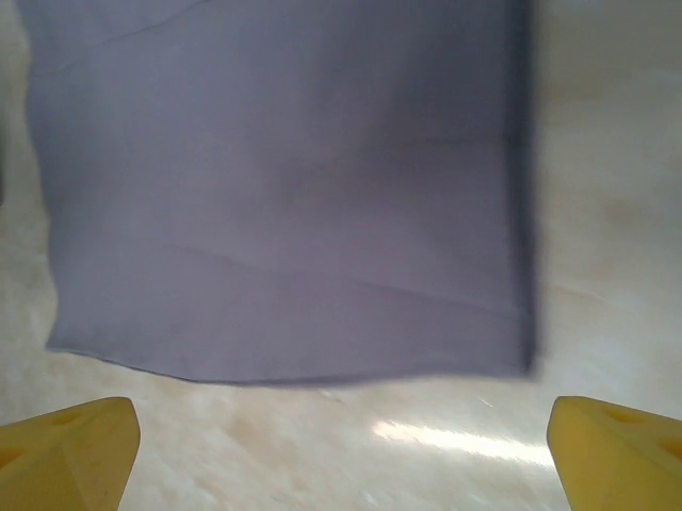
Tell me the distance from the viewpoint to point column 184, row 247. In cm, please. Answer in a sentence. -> Looking through the camera, point column 184, row 247 is about 26.8 cm away.
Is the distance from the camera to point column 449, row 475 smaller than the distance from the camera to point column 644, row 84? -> no
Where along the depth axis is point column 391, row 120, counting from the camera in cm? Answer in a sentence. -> The z-distance from the camera to point column 391, row 120 is 17.7 cm.
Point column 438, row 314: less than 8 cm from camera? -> no
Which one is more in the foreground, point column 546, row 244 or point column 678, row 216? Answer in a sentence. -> Depth-wise, of point column 546, row 244 and point column 678, row 216, the nearer is point column 678, row 216.
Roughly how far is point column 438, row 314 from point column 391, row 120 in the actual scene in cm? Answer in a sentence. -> The estimated distance from point column 391, row 120 to point column 438, row 314 is 8.4 cm.
